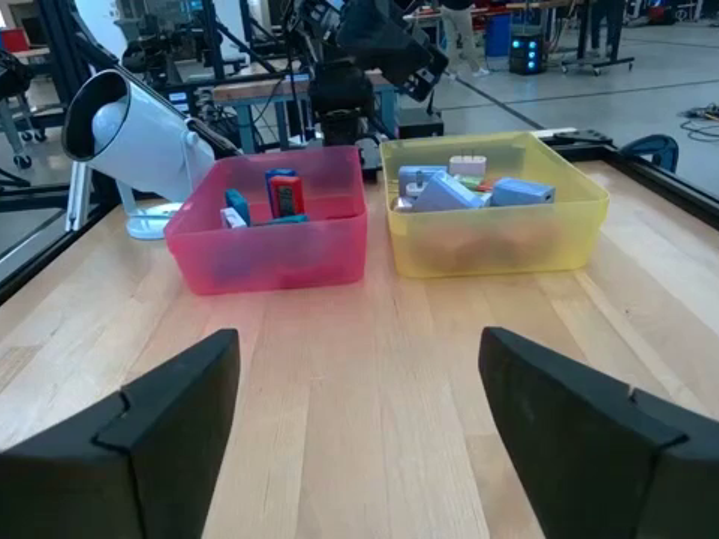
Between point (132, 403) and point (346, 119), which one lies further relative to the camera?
point (346, 119)

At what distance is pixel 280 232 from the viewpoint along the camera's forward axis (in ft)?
1.367

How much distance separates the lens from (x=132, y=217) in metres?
0.617

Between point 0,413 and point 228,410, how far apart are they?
332mm

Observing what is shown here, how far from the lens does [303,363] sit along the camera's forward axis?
0.355 meters

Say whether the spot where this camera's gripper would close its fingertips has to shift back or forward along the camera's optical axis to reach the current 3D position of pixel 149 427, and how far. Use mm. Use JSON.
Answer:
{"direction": "back", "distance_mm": 49}

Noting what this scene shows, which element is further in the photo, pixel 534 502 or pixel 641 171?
pixel 641 171

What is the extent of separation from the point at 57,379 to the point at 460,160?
1.579 feet

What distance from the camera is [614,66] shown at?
5287 millimetres

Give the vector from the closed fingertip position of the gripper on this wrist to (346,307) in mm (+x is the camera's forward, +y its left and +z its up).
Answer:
(307, 13, -14)

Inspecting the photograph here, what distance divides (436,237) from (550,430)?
1.146 feet

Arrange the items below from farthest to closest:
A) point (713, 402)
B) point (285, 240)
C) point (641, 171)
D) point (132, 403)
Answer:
1. point (641, 171)
2. point (285, 240)
3. point (713, 402)
4. point (132, 403)

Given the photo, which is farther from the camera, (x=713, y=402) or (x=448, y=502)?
(x=713, y=402)

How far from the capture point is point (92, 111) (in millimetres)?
533

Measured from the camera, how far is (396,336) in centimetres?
37.6

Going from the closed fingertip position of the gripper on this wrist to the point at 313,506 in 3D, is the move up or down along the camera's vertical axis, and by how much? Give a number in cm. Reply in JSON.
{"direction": "down", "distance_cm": 10.5}

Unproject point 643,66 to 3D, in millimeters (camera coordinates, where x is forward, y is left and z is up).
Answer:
(5158, -2878, 2068)

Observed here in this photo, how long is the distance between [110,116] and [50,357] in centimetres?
28.1

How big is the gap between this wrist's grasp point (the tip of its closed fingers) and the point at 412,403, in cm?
21.6

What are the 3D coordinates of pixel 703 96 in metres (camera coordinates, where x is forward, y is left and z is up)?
(3.947, -2.642, 1.336)

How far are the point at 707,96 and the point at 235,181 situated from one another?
451.8 centimetres

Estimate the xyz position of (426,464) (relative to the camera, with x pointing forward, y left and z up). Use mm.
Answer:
(271, -36, -108)

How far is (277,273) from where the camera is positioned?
1.444ft

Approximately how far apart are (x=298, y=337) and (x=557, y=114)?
155.86 inches

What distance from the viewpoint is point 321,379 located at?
1.106 ft

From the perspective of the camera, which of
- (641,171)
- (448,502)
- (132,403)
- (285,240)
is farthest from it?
(641,171)

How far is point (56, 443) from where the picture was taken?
0.055 metres
